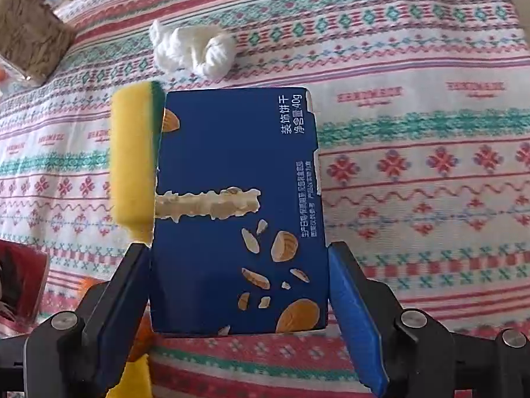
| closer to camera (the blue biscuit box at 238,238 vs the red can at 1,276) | The blue biscuit box. |
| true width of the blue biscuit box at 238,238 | 0.05m. |
